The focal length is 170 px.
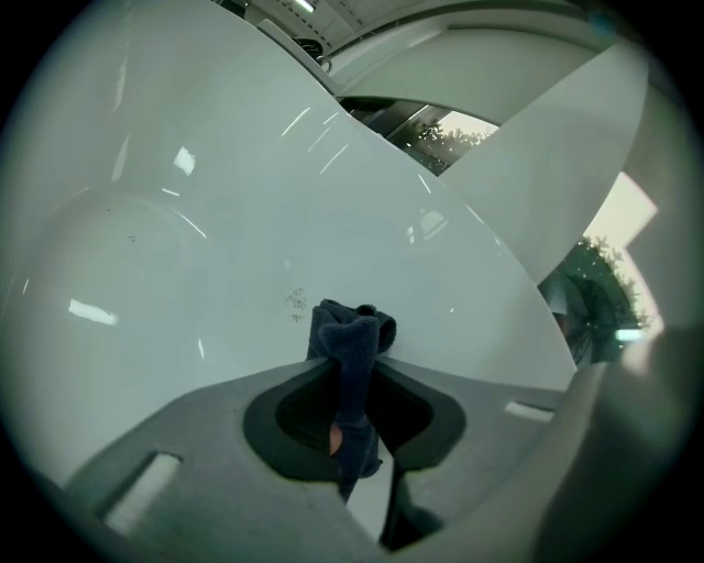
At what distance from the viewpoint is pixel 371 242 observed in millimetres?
191

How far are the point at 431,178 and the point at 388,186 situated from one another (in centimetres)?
5.4

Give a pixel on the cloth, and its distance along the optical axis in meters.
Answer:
[349, 341], 0.090 meters

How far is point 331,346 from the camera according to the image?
0.09 meters

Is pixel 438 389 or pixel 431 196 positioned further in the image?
pixel 431 196

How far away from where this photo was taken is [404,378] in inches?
2.81

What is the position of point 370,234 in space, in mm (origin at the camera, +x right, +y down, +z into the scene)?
(23, -52, 193)

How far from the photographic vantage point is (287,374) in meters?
0.07

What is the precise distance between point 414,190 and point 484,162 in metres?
0.13

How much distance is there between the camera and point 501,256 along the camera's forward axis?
0.14 metres

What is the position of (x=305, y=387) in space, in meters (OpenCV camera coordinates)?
(-0.020, 0.050, 0.066)

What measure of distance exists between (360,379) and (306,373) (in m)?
0.03

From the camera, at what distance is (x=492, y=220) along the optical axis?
0.15 meters

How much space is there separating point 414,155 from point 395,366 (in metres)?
1.17

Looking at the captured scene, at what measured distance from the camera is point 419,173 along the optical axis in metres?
0.18

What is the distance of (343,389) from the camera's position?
92mm
